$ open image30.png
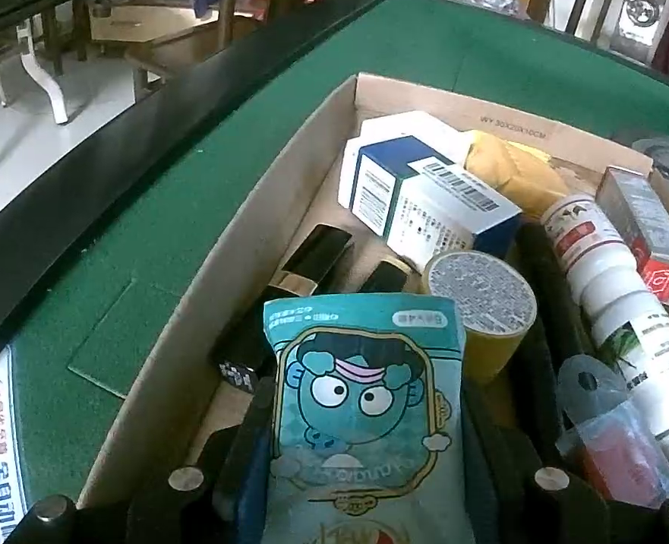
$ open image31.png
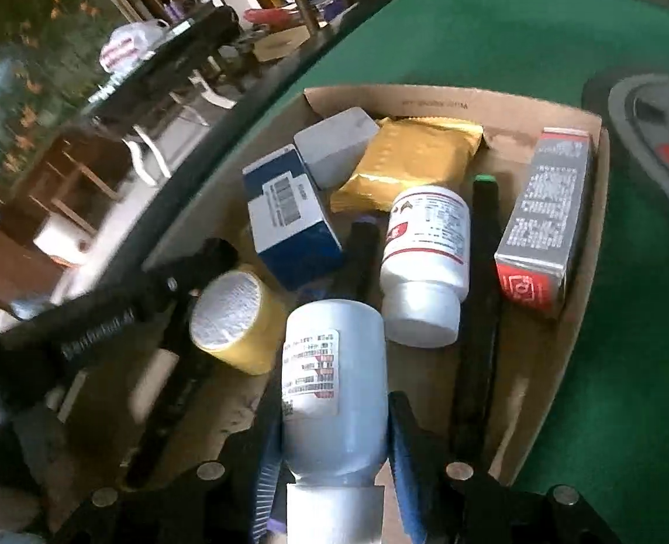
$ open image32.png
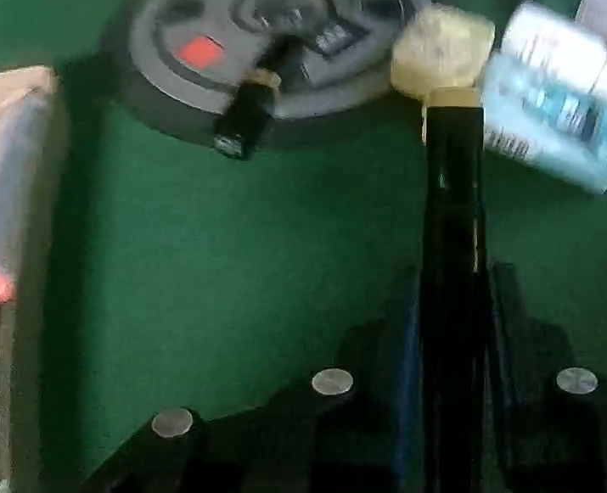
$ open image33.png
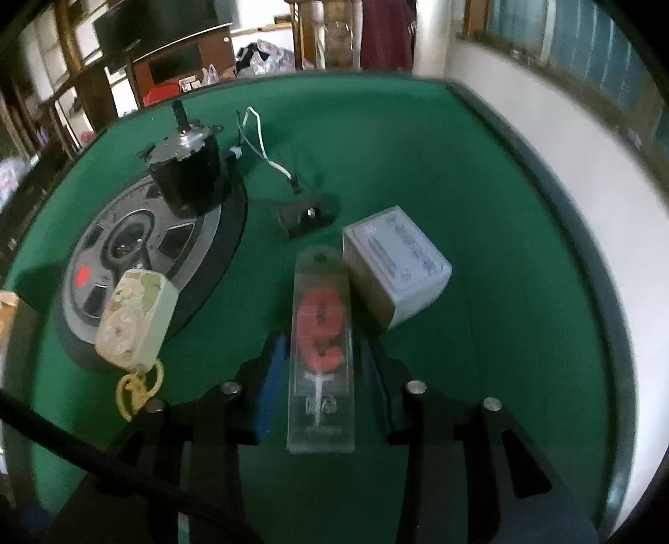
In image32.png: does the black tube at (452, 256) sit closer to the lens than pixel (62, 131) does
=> yes
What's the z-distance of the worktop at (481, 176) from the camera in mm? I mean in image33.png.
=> 202 mm
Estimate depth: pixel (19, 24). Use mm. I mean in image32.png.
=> 301 mm
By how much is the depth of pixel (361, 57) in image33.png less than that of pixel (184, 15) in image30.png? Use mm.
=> 1103 mm
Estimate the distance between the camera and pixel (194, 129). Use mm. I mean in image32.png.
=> 240 mm
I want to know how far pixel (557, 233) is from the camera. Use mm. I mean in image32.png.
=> 199 mm
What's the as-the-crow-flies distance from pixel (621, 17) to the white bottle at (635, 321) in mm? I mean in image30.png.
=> 1293 mm
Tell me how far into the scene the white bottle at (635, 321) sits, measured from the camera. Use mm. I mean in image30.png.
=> 141 mm
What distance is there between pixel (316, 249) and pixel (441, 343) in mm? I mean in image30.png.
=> 74 mm
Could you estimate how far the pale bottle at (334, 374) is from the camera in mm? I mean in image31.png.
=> 102 mm
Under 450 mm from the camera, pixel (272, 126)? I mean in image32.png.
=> yes
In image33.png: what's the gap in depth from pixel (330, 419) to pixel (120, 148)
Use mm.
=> 209 mm
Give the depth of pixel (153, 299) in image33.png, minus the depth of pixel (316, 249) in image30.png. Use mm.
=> -37 mm
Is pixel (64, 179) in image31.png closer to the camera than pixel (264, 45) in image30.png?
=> no
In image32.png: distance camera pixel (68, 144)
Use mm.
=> 239 mm
